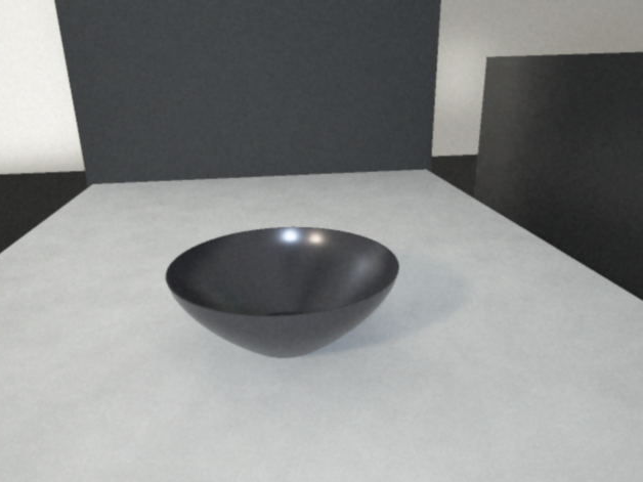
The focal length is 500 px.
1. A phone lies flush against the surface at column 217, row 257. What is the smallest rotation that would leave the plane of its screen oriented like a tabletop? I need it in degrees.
60
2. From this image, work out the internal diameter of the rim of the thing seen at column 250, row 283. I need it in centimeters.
20.2
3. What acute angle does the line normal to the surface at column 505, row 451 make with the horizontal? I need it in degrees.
90
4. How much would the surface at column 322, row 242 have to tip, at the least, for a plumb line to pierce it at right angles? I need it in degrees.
63
